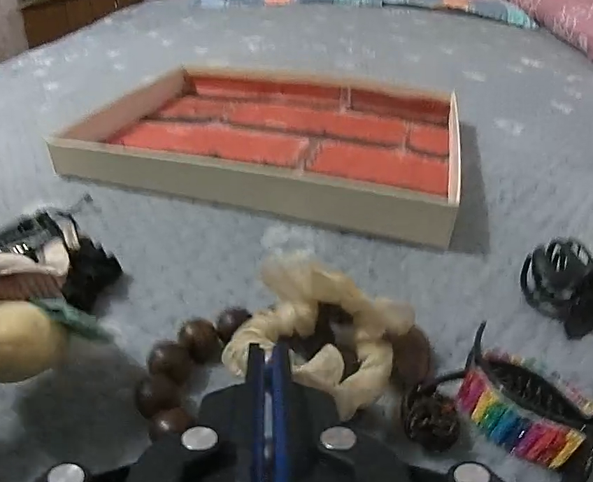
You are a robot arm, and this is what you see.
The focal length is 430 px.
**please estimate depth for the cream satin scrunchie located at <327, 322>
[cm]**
17.8cm.

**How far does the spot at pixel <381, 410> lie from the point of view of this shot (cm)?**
16.7cm.

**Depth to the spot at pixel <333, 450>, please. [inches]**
3.0in.

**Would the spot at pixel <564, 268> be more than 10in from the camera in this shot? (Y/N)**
N.

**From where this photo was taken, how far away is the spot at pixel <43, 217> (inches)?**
10.9in.

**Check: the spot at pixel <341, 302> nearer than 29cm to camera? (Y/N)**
Y.

